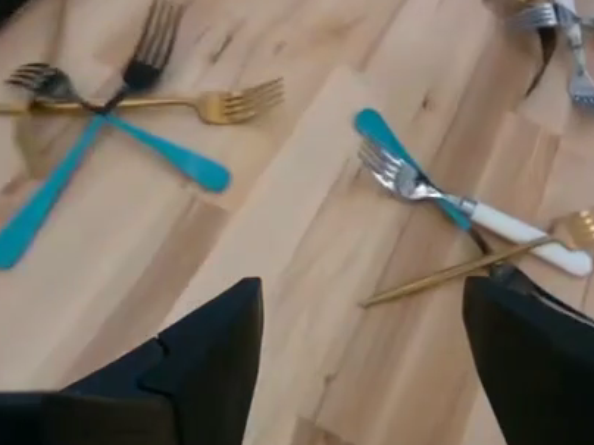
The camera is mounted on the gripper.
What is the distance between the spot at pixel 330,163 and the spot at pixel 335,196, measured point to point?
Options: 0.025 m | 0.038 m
0.025 m
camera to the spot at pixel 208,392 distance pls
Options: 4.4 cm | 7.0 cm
7.0 cm
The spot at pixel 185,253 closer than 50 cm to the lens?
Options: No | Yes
Yes
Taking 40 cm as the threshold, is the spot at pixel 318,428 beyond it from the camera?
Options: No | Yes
No
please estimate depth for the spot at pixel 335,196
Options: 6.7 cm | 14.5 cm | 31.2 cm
31.2 cm
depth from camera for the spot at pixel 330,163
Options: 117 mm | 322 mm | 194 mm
322 mm
